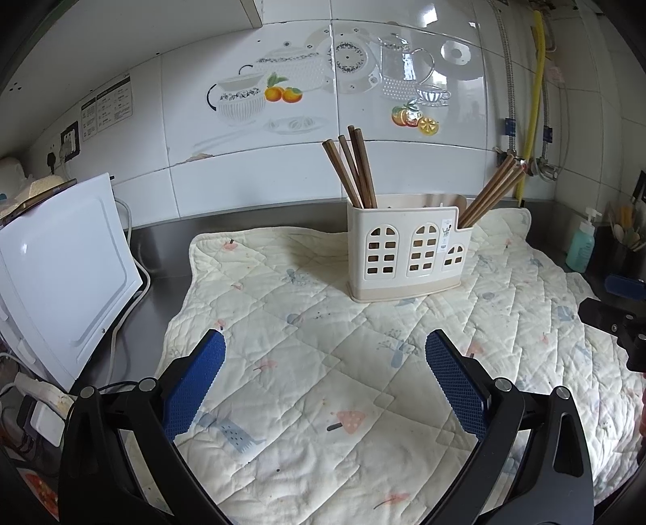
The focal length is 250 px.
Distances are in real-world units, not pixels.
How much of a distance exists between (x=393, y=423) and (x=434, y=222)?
0.25 metres

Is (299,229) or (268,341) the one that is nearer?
(268,341)

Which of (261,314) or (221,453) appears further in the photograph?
(261,314)

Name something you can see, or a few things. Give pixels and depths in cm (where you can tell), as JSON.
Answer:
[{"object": "cream utensil holder", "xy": [408, 253], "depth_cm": 32.9}, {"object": "steel counter", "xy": [162, 259], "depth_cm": 46.0}, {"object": "quilted mat", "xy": [323, 364], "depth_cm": 26.6}, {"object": "white appliance", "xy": [61, 275]}]

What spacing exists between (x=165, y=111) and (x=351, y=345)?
51.4 centimetres

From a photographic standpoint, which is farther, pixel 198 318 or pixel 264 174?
pixel 264 174

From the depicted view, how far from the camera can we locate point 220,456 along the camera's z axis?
0.16 m

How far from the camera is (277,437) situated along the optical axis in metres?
0.19

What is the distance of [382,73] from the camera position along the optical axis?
1.152ft

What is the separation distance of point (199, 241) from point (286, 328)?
25.2 cm

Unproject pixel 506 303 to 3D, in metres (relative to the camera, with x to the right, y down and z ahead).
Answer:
(0.292, 0.069, 0.321)

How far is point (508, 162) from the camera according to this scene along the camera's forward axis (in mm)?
237

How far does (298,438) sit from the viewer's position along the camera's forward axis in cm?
18.6

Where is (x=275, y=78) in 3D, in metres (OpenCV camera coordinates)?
(-0.088, -0.318, 0.342)

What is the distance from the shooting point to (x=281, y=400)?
0.23 metres

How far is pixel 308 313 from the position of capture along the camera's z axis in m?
0.34

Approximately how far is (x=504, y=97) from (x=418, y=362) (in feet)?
1.93

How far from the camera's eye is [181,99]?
332mm
